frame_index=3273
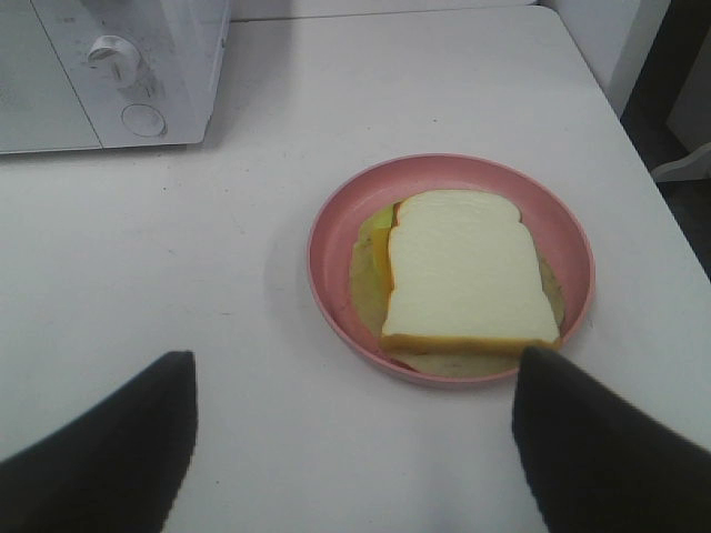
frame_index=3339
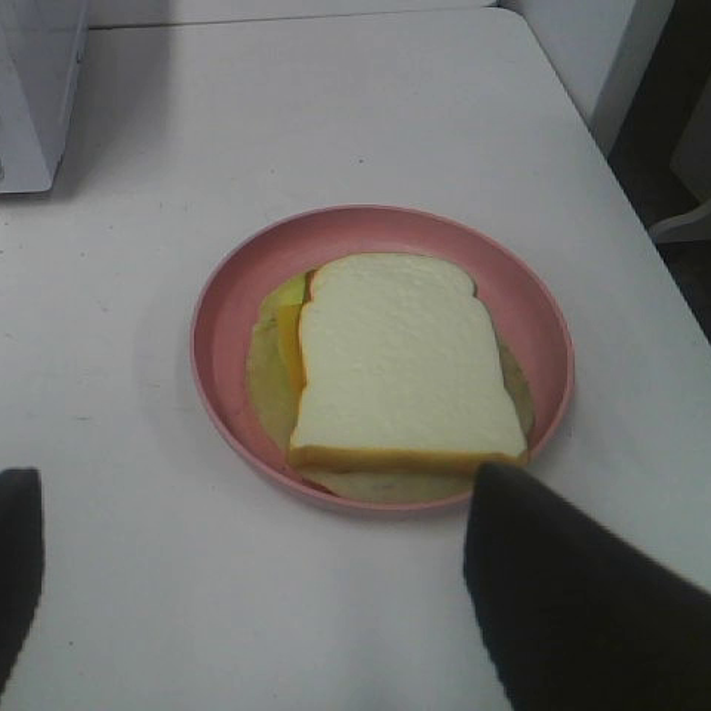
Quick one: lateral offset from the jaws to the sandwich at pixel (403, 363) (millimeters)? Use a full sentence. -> The side offset from the fingertips to the sandwich at pixel (403, 363) works out to 80 millimeters to the right.
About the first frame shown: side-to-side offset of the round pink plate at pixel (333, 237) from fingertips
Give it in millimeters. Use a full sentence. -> Measured left/right from the fingertips, the round pink plate at pixel (333, 237) sits 11 millimeters to the left.
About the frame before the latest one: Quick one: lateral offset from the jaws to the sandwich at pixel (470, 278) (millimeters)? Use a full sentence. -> The side offset from the fingertips to the sandwich at pixel (470, 278) works out to 81 millimeters to the right.
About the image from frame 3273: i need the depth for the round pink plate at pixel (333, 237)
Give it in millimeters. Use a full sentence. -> The distance between the camera and the round pink plate at pixel (333, 237) comes out to 444 millimeters.
